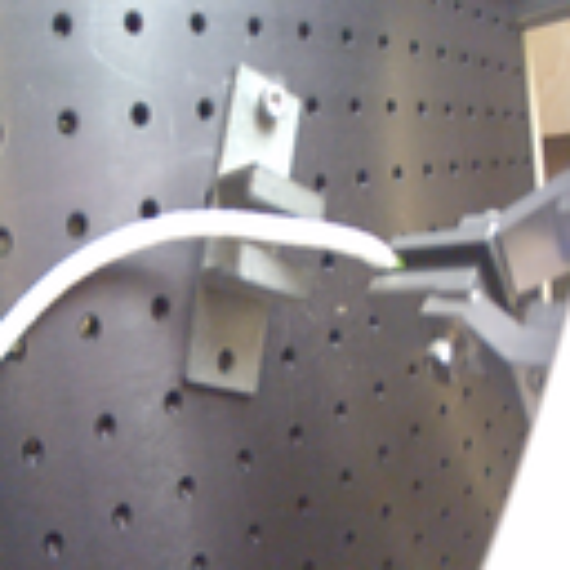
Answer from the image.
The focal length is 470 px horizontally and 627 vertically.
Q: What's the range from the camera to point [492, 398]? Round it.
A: Roughly 28 centimeters.
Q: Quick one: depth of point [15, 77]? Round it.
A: Roughly 12 centimeters.
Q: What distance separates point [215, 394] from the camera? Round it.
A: Roughly 16 centimeters.
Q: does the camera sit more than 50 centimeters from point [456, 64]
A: No.
